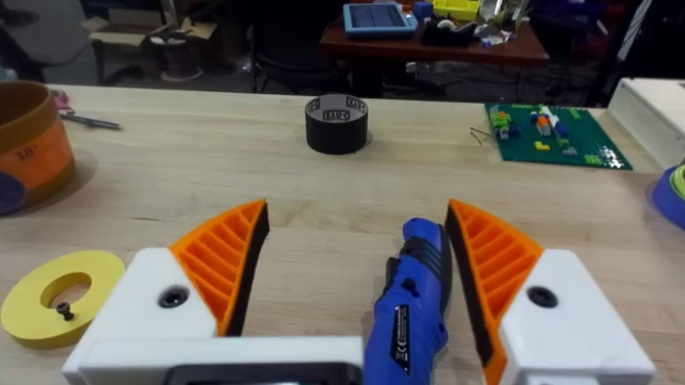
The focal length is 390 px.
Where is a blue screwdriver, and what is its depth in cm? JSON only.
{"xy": [407, 294], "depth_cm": 29.6}
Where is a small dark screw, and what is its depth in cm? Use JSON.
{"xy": [64, 311], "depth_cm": 29.4}
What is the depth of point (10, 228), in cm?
39.9
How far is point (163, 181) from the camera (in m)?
0.466
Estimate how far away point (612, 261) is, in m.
0.381
